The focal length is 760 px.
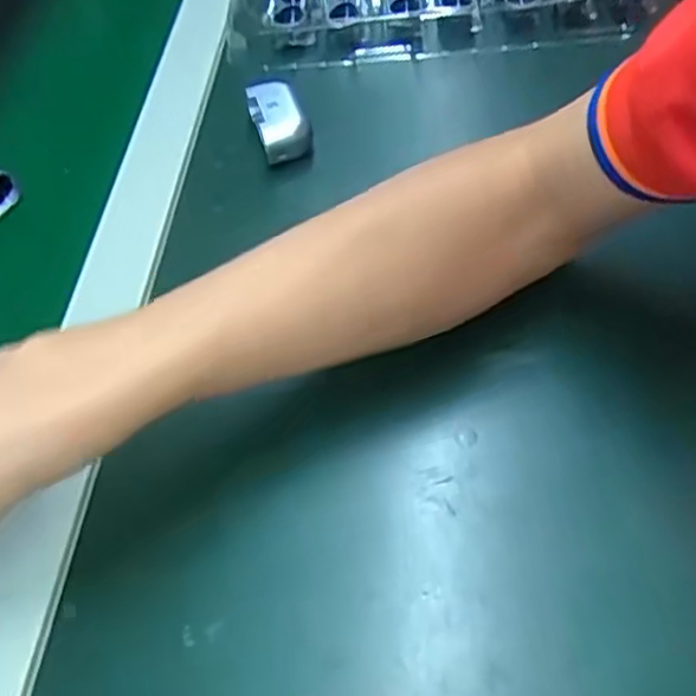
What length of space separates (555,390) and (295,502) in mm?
129

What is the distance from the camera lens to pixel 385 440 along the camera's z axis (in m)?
0.341

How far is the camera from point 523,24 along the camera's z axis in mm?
500

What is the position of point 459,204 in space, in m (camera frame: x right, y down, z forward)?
(0.046, -0.059, 0.310)

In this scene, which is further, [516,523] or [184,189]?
[184,189]

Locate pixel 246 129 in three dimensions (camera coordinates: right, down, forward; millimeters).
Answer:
(-64, -138, 481)

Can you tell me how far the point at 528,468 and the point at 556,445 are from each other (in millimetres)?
17

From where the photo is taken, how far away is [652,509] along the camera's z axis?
0.329 m

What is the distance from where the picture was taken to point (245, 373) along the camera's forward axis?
300 mm

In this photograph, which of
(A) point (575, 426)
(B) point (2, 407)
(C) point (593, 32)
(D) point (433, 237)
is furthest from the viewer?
(C) point (593, 32)

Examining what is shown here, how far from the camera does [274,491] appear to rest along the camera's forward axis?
1.096 feet

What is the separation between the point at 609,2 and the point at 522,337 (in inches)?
11.05

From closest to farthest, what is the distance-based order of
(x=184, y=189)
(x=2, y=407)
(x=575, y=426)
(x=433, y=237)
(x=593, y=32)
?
(x=2, y=407), (x=433, y=237), (x=575, y=426), (x=184, y=189), (x=593, y=32)

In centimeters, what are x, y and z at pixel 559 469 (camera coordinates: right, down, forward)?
(9.4, 5.4, 34.2)

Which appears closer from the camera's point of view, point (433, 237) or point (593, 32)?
point (433, 237)

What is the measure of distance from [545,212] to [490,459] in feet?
0.367

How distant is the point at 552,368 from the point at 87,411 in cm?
20.4

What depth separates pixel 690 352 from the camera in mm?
344

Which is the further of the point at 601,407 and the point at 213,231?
the point at 213,231

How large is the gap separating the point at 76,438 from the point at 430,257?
153 millimetres

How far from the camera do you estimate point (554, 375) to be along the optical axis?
1.153ft

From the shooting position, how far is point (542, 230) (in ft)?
1.066

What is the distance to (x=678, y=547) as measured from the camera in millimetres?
322
